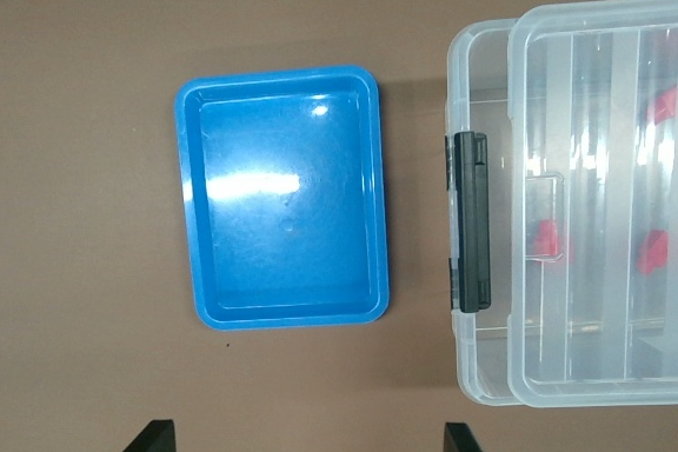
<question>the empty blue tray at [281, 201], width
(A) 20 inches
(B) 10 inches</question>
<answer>(B) 10 inches</answer>
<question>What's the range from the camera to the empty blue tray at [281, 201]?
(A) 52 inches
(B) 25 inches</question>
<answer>(B) 25 inches</answer>
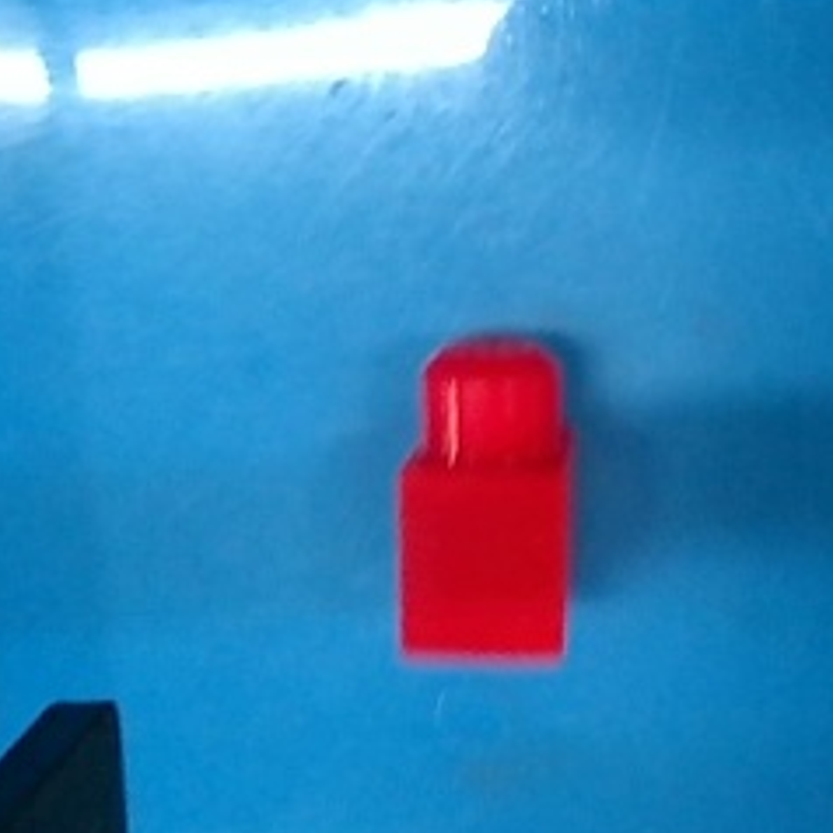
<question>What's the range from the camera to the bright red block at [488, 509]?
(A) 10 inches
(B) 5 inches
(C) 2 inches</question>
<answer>(A) 10 inches</answer>
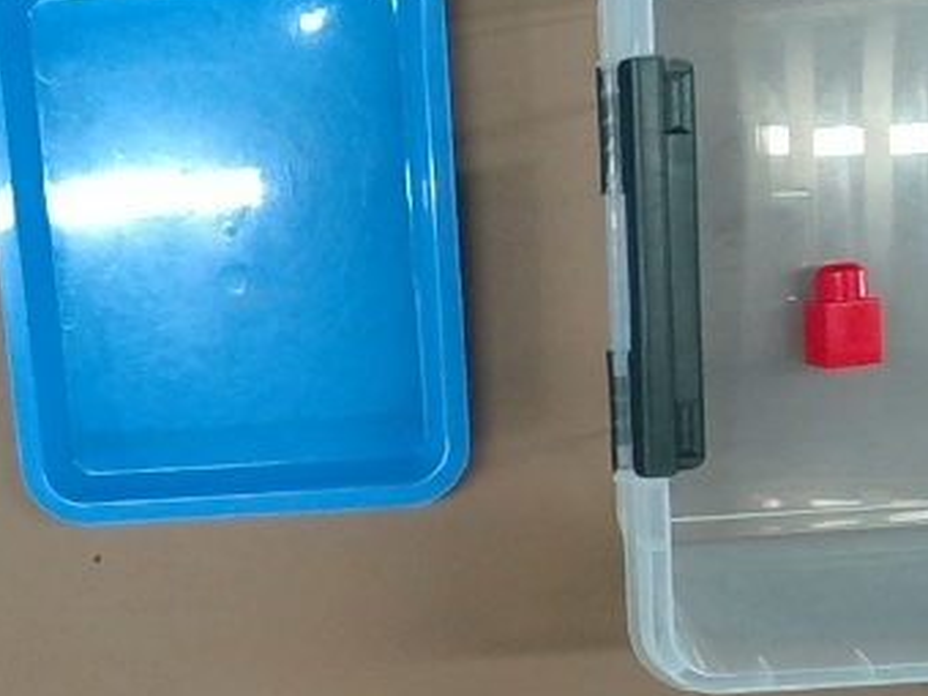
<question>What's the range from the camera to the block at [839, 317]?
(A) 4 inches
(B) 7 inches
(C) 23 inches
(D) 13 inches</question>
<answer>(C) 23 inches</answer>
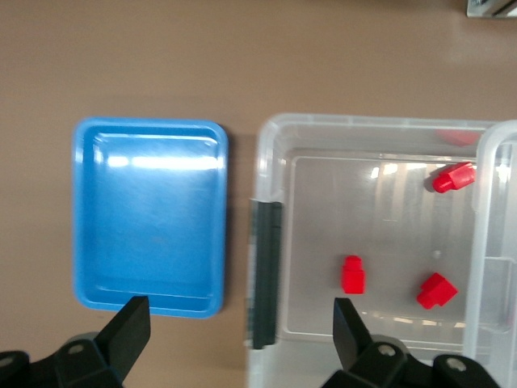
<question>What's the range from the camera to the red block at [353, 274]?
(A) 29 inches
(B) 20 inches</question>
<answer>(B) 20 inches</answer>
